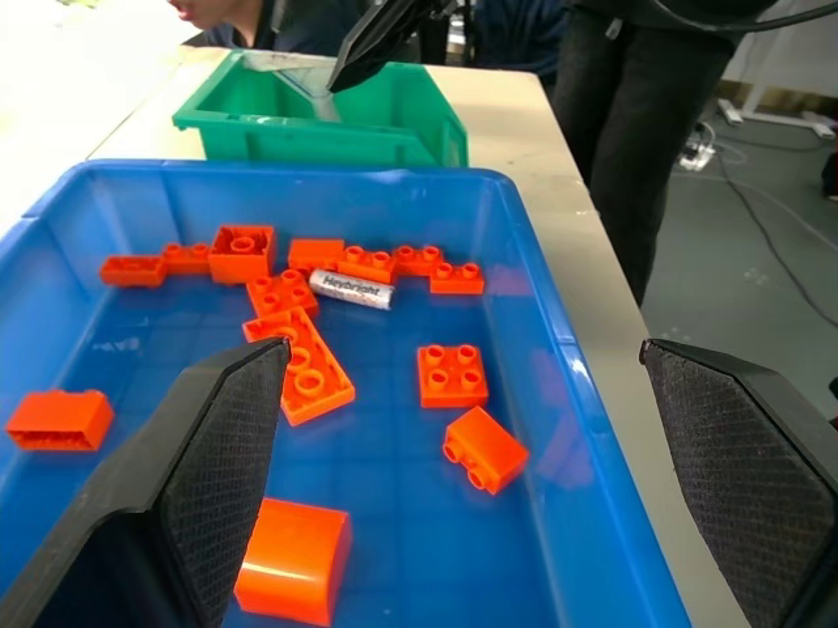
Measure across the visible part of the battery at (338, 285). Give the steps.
Physical size ≈ 4.6 cm
Edges: (309, 279), (391, 298)
Size in the image = √((391 - 309)² + (298 - 279)²) = 84 px
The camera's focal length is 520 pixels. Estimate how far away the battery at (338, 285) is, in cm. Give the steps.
Depth = focal length × physical size / size in the image = 520 × 4.6 / 84 = 28.5 cm
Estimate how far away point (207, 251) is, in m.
0.290
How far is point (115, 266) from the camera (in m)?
0.279
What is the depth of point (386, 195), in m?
0.291
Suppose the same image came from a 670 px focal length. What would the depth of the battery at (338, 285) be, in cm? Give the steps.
Depth = focal length × physical size / size in the image = 670 × 4.6 / 84 = 36.7 cm
